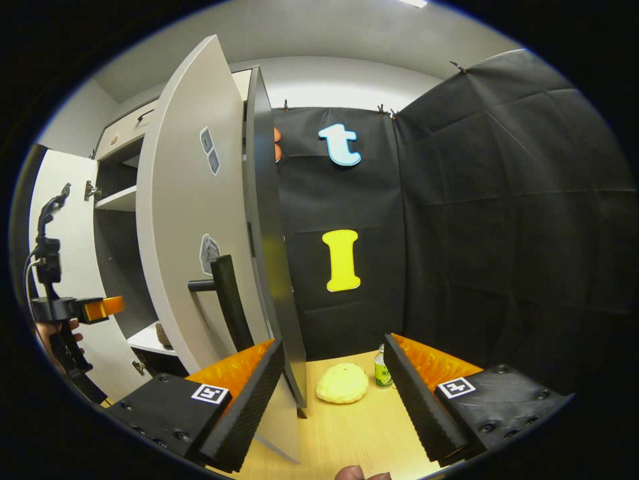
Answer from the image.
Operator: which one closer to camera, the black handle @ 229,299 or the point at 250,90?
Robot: That would be the black handle @ 229,299.
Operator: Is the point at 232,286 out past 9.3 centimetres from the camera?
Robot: yep
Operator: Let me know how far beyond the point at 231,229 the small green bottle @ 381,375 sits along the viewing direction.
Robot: 30.0 centimetres farther.
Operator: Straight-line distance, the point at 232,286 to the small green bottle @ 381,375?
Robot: About 70.4 centimetres apart.
